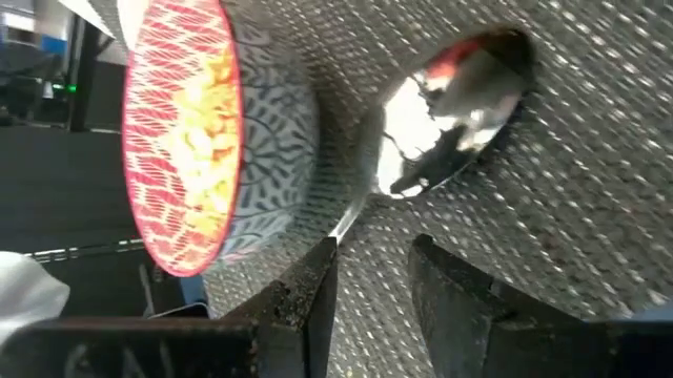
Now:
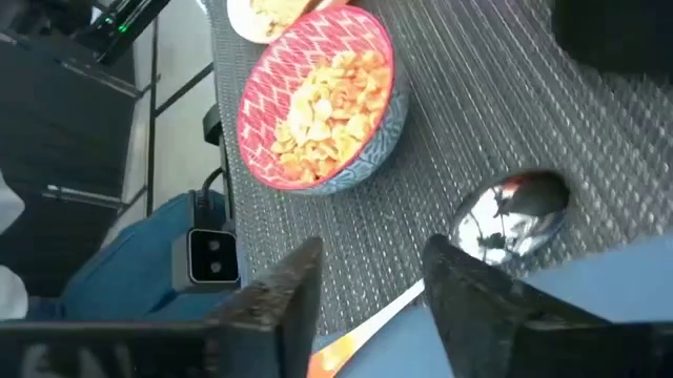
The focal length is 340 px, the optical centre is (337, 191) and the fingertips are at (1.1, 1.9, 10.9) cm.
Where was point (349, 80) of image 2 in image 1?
[226, 85]
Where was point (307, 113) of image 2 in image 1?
[188, 153]
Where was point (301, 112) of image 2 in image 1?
[184, 155]
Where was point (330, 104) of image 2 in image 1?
[205, 131]
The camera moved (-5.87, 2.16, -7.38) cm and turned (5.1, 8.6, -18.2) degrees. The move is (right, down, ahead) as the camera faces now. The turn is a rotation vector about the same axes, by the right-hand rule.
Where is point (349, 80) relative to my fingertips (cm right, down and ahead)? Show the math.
Same point in image 1: (226, 85)
Lens distortion: small
Without the rotation = (226, 85) rotated by (-5.1, -8.6, 18.2) degrees = (207, 74)
Parallax in x = 207 - 349 = -142 px
Pixels from centre = 207 - 337 = -130 px
Depth = (focal length · move right - pixels from centre · move ahead) / parallax = (340 · (-5.87) - (-130) · (-7.38)) / (-142) = (-1995.8 - 959.4) / (-142) = -2955.2 / (-142) = 20.8 cm
Right of the camera = (x - centre x) · depth / focal length = (349 - 337) · 20.8 / 340 = 0.7 cm
Down from the camera = (y - centre y) · depth / focal length = (80 - 191) · 20.8 / 340 = -6.8 cm
Offset = (right, down, depth) - fingertips = (0.7, -6.8, 20.8) - (1.1, 1.9, 10.9) = (-0.4, -8.7, 9.9) cm
Would closing now pinch that exact spot? no
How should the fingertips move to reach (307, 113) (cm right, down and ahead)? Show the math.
Same point in image 1: (188, 153)
Lens distortion: small
Without the rotation = (188, 153) rotated by (-5.1, -8.6, 18.2) degrees = (142, 125)
Parallax in x = 142 - 307 = -165 px
Pixels from centre = 142 - 337 = -195 px
Depth = (focal length · move right - pixels from centre · move ahead) / parallax = (340 · (-5.87) - (-195) · (-7.38)) / (-165) = (-1995.8 - 1439.1) / (-165) = -3434.9 / (-165) = 20.8 cm
Right of the camera = (x - centre x) · depth / focal length = (307 - 337) · 20.8 / 340 = -1.8 cm
Down from the camera = (y - centre y) · depth / focal length = (113 - 191) · 20.8 / 340 = -4.8 cm
Offset = (right, down, depth) - fingertips = (-1.8, -4.8, 20.8) - (1.1, 1.9, 10.9) = (-2.9, -6.7, 9.9) cm
Would closing now pinch that exact spot? no
